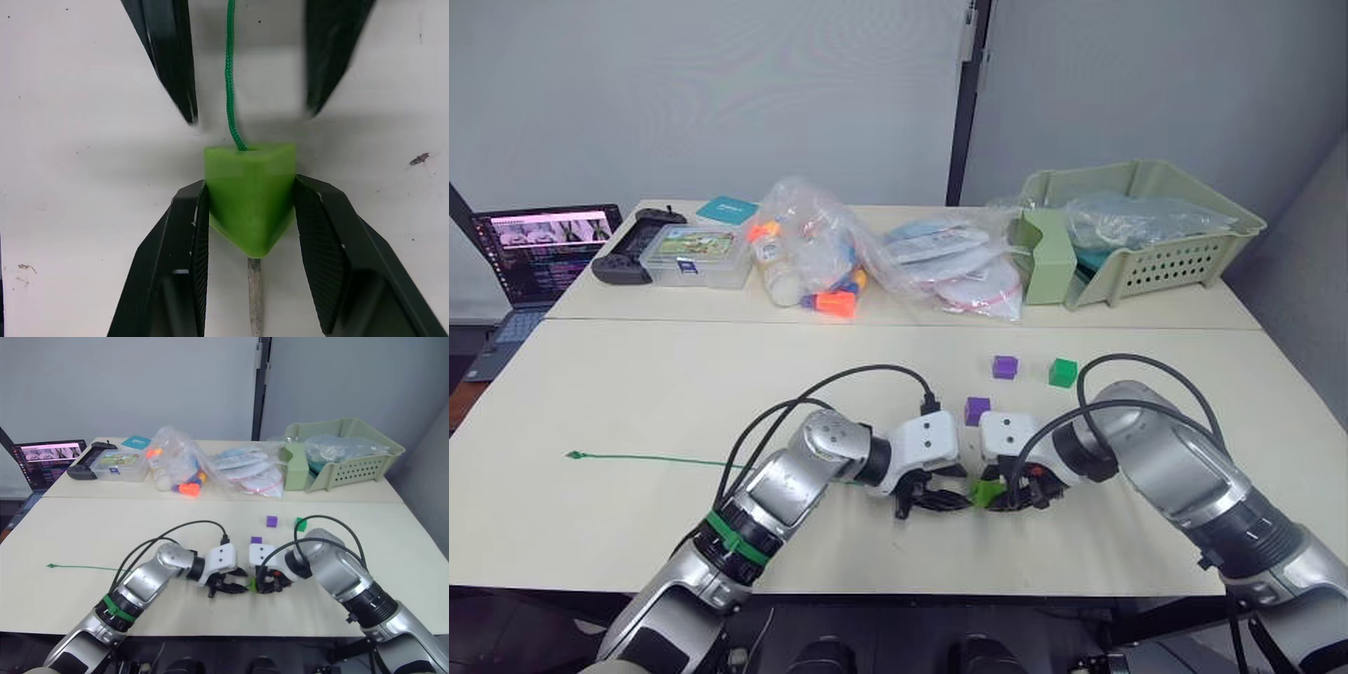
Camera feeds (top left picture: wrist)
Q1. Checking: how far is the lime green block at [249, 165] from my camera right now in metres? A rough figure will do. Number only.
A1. 0.08

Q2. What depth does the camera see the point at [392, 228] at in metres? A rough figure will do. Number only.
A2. 0.10

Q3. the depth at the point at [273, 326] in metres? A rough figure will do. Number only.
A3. 0.10

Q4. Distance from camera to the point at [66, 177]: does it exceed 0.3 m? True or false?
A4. False

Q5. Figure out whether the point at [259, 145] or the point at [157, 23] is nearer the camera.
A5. point at [157, 23]

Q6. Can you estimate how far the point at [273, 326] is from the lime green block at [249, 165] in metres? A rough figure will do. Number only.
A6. 0.06

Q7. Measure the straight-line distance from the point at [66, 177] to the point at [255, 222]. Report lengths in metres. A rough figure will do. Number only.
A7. 0.08

